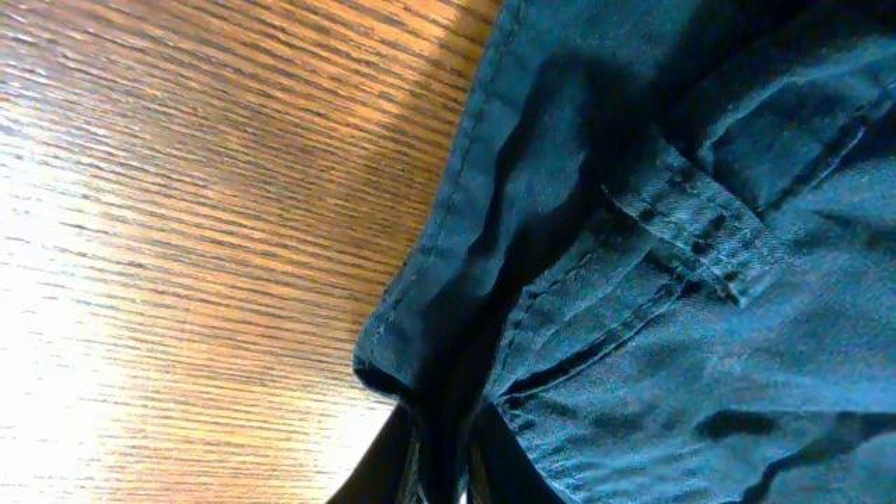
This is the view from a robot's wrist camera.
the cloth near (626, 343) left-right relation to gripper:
right
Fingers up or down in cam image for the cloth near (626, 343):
up
